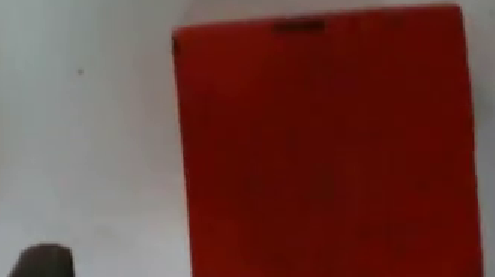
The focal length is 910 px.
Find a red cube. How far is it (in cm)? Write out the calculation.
Location: (327, 157)
Edges: (185, 175), (475, 150)
Apparent size = sqrt((475 - 185)^2 + (175 - 150)^2) = 291 px
True size: about 5.0 cm
Distance from the camera = focal length * true size / apparent size = 910 * 5.0 / 291 = 15.6 cm
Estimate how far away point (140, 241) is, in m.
0.207
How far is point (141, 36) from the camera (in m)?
0.206
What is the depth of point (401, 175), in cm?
15.7
